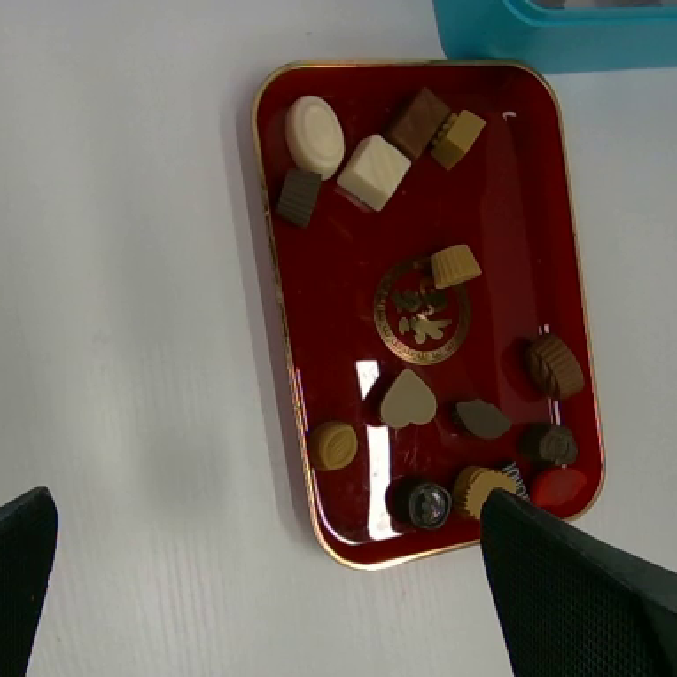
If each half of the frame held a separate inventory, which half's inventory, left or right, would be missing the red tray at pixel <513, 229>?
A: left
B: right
A
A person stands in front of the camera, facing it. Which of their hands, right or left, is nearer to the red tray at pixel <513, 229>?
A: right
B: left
B
